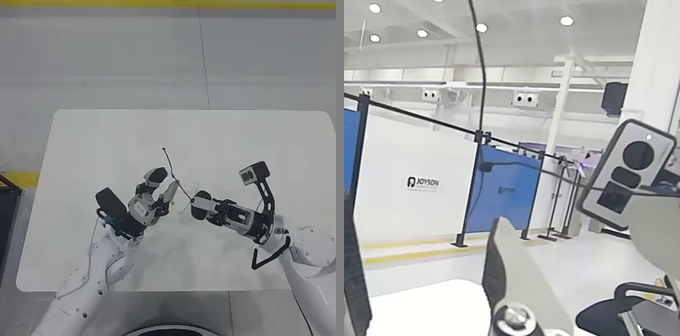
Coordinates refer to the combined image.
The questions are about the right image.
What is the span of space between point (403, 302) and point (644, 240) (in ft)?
1.74

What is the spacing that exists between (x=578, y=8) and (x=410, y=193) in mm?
4436

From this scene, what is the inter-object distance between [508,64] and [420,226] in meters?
3.76

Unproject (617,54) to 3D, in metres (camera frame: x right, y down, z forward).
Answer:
(1.449, -1.599, 6.123)

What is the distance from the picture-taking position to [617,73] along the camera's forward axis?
6131 mm

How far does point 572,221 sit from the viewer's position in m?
5.14

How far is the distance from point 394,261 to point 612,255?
2.60 m

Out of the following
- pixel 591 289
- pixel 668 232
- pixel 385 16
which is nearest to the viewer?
pixel 668 232

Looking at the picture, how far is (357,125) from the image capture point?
235.9 centimetres

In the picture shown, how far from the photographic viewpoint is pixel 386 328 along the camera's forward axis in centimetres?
48.2

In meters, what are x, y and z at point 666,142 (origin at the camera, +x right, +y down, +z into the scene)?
(0.090, -0.014, 0.253)

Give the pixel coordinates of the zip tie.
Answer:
(471,16)

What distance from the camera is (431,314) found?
56.9cm

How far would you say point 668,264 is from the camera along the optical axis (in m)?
0.15

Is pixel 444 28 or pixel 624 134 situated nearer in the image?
pixel 624 134

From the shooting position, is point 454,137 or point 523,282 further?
point 454,137

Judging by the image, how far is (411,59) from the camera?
19.788 ft

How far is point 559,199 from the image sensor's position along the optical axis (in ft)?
16.33
